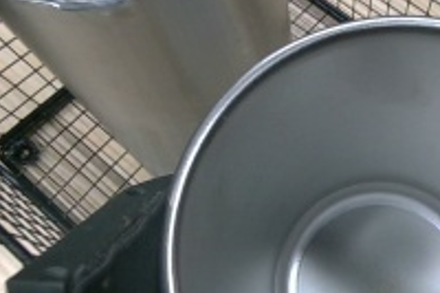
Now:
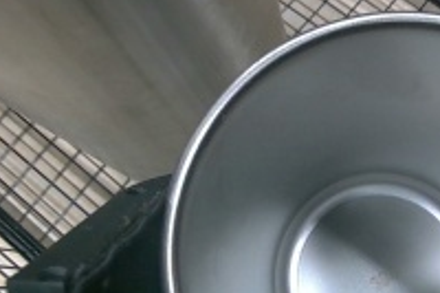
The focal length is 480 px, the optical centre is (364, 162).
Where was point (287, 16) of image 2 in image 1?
hidden
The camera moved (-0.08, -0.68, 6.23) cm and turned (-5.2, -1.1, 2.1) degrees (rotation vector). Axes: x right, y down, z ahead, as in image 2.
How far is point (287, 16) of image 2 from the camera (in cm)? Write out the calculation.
Same point in image 1: hidden, so can't triangulate
Depth ≈ 23.2 cm
